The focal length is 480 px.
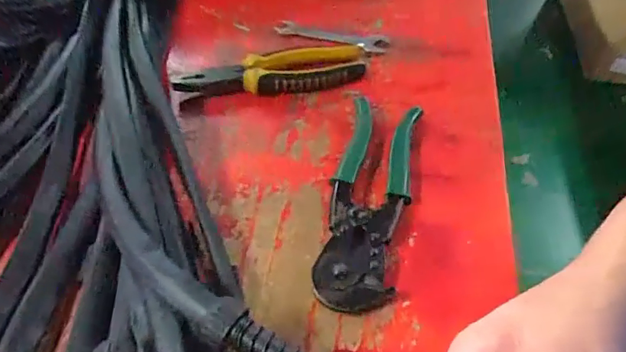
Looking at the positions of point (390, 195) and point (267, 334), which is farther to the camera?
point (390, 195)

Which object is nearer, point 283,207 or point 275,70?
point 283,207

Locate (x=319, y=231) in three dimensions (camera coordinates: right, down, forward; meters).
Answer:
(0.006, 0.046, 0.394)

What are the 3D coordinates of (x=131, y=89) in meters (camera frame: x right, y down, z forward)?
(-0.175, -0.083, 0.458)

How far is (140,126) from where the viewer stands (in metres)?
0.431

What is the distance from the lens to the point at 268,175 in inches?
17.01

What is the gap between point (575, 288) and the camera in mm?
271

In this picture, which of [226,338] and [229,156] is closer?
[226,338]

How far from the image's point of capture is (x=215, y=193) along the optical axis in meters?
0.417

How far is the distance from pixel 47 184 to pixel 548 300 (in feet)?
1.295

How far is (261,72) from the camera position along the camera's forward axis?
48.8 cm

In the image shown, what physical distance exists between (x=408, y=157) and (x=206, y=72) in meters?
0.223

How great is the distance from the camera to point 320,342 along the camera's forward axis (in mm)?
335

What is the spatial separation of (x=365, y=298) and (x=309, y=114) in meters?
0.209

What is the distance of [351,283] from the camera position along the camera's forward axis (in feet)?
1.141

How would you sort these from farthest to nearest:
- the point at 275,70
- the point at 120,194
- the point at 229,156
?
1. the point at 275,70
2. the point at 229,156
3. the point at 120,194

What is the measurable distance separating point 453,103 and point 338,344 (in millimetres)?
283

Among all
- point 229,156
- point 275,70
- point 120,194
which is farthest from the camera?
point 275,70

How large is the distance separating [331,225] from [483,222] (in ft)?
0.430

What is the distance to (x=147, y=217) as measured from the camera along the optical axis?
0.361 m

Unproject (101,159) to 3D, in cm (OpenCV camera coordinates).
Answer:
(-18.1, -1.4, 40.7)

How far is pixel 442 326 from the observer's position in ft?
1.127

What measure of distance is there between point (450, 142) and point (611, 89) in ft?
5.186
